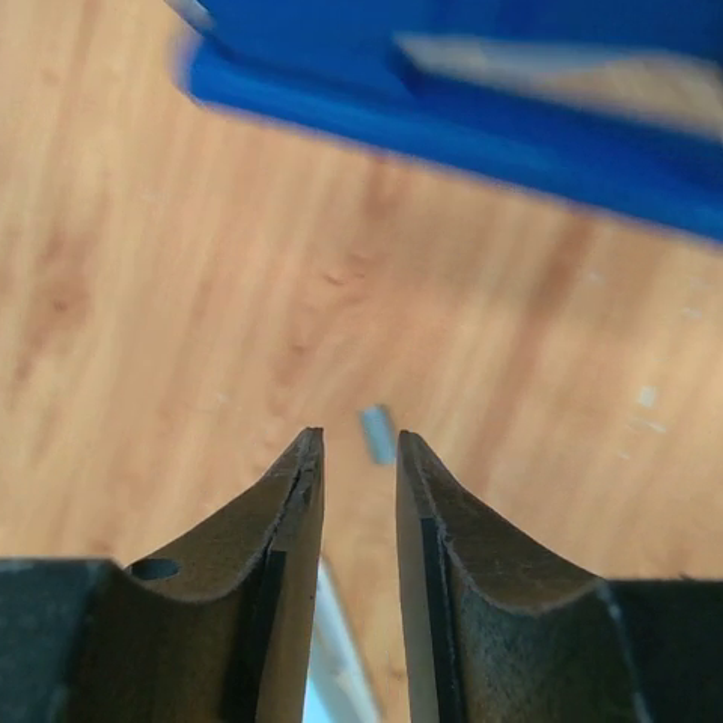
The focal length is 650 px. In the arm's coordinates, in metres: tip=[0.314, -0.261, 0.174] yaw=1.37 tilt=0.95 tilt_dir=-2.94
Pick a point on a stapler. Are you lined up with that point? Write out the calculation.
Stapler: pixel (327, 67)
Spot straight below the gripper: (529, 393)
Offset right in the image ≈ 0.004 m
Offset up in the image ≈ 0.075 m
Image right, in the arm's axes = (cos(yaw), sin(yaw)) = (cos(1.37), sin(1.37)) = (0.199, 0.980)
Image up, in the arm's axes = (-sin(yaw), cos(yaw)) = (-0.980, 0.199)
Move = offset right × image right + offset up × image up = 0.004 × (0.199, 0.980) + 0.075 × (-0.980, 0.199) = (-0.073, 0.019) m
Goal = tip + move = (0.314, -0.261) + (-0.073, 0.019) = (0.241, -0.242) m
Length of the move = √((-0.073)² + 0.019²) = 0.075 m
Lined up (within 0.02 m)? 0.075 ≥ 0.02, so no
